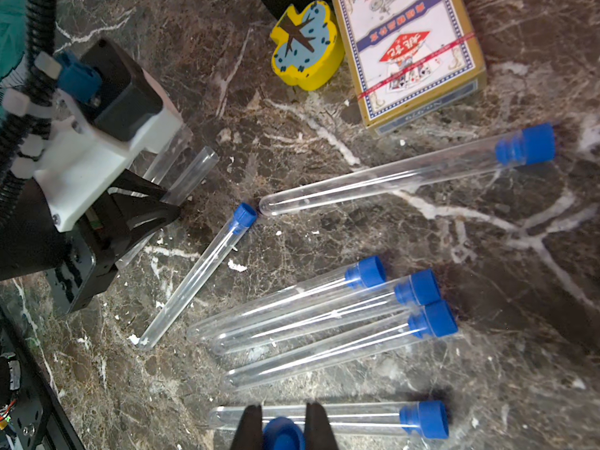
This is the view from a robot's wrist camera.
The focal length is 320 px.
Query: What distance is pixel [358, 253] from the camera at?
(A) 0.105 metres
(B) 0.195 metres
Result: B
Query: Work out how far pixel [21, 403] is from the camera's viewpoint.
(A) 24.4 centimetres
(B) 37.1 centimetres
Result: B
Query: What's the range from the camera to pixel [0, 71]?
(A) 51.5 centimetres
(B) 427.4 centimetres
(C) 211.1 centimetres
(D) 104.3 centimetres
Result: A
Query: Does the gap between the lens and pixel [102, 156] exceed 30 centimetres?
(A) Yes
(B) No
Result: B
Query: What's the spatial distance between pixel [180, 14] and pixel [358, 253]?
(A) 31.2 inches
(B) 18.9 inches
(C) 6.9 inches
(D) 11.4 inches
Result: D
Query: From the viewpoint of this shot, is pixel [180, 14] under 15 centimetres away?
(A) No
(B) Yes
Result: A
